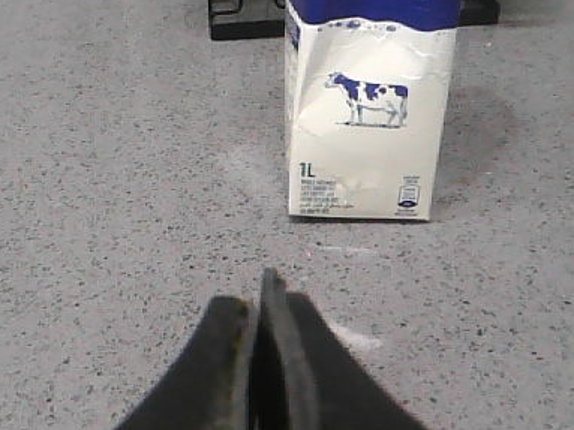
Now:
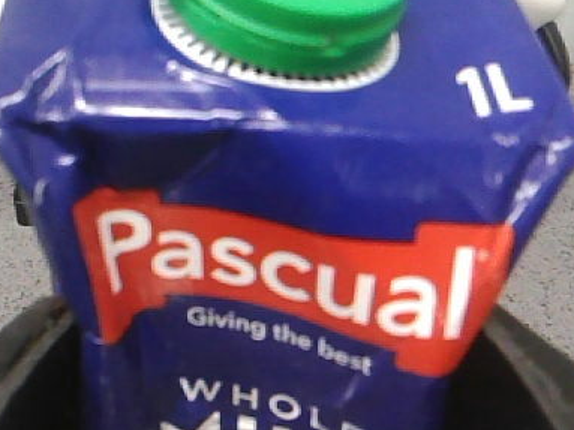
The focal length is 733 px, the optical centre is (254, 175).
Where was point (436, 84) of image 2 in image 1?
out of view
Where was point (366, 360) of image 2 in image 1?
out of view
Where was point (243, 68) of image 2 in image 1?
out of view
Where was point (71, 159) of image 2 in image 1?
out of view
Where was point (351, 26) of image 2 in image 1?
out of view
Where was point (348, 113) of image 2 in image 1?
out of view
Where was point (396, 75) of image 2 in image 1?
out of view
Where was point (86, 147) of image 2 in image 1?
out of view
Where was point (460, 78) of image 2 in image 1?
out of view
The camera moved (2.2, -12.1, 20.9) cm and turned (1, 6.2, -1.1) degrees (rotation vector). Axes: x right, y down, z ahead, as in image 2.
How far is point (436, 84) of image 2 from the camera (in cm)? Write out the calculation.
In image 1: out of view, so can't triangulate
Estimated depth: about 7.9 cm
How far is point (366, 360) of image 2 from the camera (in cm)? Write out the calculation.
In image 1: out of view, so can't triangulate
Estimated depth: about 9.2 cm
